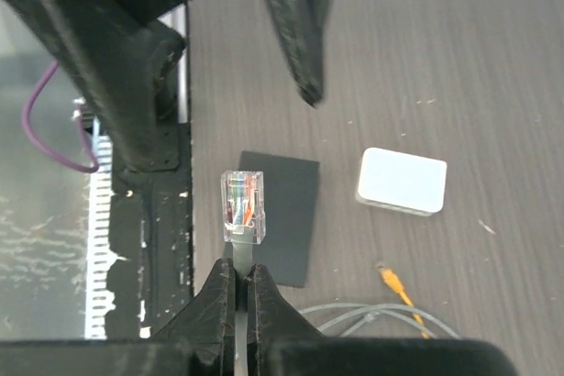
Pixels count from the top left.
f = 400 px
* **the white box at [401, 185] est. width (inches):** 3
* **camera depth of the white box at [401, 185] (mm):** 491
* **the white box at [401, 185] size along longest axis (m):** 0.11
